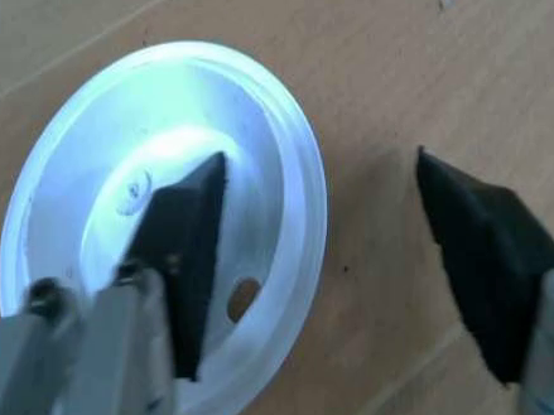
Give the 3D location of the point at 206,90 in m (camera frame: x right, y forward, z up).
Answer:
(-0.026, 0.148, 0.032)

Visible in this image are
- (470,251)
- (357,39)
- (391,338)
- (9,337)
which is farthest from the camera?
(357,39)

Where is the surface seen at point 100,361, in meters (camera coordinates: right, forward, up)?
(-0.031, 0.072, -0.020)

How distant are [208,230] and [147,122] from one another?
0.188 ft

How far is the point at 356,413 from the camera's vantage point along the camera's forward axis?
0.128 m

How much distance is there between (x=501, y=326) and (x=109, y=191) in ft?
0.422

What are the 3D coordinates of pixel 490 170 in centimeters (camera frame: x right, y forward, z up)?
(7.7, 14.7, 1.0)

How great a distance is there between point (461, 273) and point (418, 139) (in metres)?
0.052

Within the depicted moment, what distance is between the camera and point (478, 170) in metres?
0.147

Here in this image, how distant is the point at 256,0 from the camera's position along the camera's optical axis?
0.178 metres

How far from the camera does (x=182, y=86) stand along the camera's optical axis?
0.488ft

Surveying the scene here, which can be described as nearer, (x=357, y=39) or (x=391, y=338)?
(x=391, y=338)

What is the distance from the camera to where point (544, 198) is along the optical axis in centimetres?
14.2

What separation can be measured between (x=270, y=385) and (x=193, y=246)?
0.051 meters

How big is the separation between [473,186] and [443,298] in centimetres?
3.6

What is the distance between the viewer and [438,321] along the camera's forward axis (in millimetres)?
133

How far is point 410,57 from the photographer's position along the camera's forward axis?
0.164 meters

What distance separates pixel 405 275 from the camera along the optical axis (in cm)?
13.9

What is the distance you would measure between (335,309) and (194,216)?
5.8 cm

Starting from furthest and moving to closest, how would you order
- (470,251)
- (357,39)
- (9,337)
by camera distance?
1. (357,39)
2. (470,251)
3. (9,337)

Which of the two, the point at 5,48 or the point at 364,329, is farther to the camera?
the point at 5,48

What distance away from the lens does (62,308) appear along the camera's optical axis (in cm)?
8.8

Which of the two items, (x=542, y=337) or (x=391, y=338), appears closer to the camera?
(x=542, y=337)
